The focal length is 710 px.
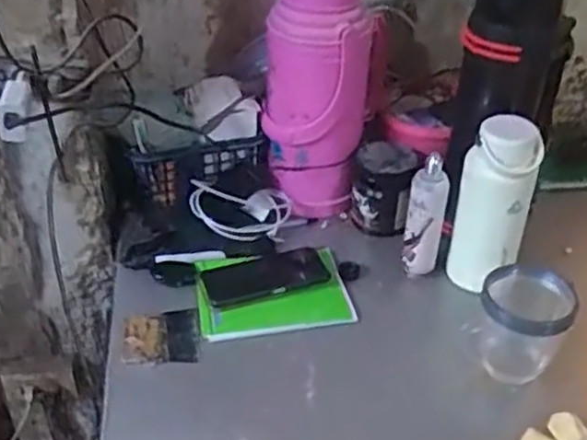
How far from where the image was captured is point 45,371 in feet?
4.116

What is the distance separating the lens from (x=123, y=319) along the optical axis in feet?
3.091

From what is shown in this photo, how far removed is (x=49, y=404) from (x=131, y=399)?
494mm

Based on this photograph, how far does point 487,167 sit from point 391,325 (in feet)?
0.787

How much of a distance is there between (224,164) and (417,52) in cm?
40.5

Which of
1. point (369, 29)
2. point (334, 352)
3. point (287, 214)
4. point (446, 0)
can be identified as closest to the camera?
point (334, 352)

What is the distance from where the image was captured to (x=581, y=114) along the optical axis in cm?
135.3

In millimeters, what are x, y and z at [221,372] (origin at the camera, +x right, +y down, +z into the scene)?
(-90, 191, 868)

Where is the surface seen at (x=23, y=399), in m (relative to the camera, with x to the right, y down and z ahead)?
(-0.499, 0.331, 1.268)

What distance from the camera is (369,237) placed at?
3.630ft

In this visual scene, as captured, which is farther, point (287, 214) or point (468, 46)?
point (287, 214)

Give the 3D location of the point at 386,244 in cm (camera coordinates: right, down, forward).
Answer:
(14.2, 3.9, 108.9)

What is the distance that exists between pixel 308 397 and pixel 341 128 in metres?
0.424

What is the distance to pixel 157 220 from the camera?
110.9 cm

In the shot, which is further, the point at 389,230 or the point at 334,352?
the point at 389,230

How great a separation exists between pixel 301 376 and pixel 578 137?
0.794 m

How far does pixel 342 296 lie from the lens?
3.149 ft

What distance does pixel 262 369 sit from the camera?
87.3 cm

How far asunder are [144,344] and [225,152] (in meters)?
0.338

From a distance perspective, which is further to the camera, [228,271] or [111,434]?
[228,271]

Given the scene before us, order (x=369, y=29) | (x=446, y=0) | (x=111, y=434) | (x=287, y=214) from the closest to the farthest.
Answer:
(x=111, y=434) < (x=369, y=29) < (x=287, y=214) < (x=446, y=0)

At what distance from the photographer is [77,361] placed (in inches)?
49.46

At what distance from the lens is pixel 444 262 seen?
1013mm
